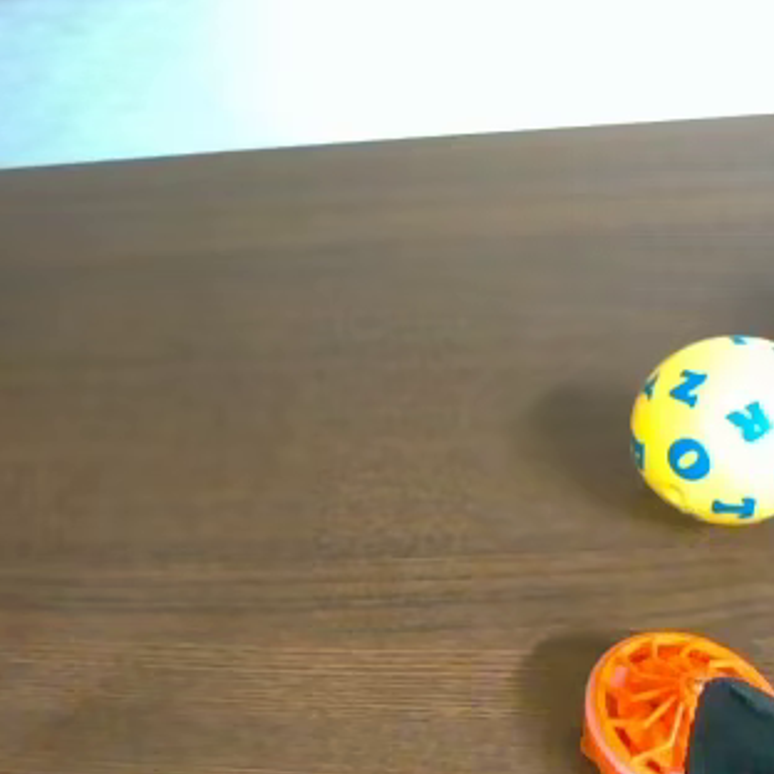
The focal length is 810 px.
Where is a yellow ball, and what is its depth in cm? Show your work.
Pixel: (735, 413)
Endpoints: (738, 336), (738, 524)
Apparent span = 524 − 336 = 188 px
Physical span ≈ 6.3 cm
Depth = focal length × physical span ÷ apparent span = 810 × 6.3 ÷ 188 = 27.1 cm
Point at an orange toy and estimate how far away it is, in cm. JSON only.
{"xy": [656, 666], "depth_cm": 22.7}
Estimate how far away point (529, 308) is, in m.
0.407
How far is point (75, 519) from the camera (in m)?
0.329
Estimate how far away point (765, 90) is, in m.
0.541
